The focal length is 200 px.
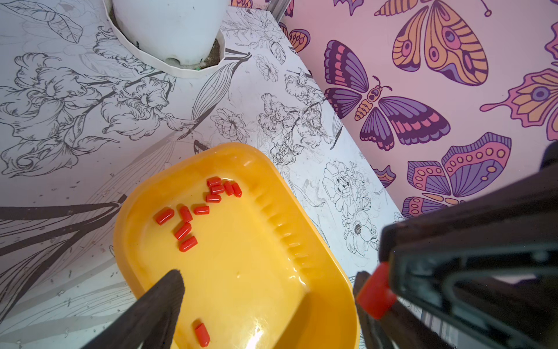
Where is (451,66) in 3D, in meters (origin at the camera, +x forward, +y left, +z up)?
(0.372, -0.348, 0.188)

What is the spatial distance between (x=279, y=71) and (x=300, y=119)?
0.117m

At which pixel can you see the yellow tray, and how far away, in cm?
[311, 229], 23.3 cm

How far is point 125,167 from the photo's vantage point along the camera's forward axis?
21.2 cm

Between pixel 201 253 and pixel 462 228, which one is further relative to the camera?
pixel 201 253

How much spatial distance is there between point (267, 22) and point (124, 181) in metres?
0.472

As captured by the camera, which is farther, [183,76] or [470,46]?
[470,46]

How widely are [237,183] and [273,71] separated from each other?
0.885 feet

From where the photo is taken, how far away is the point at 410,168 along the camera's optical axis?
485 mm

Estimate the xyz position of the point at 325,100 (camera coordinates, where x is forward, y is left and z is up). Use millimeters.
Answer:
(490, -140, 167)

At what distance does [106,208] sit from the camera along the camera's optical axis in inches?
7.54

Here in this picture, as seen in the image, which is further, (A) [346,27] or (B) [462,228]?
(A) [346,27]

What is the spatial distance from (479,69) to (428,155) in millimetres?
169

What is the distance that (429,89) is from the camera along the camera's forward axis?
406mm

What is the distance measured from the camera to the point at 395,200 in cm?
53.5

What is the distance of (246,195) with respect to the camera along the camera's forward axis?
0.271 meters

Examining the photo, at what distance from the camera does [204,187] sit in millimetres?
247

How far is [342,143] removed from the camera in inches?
18.05
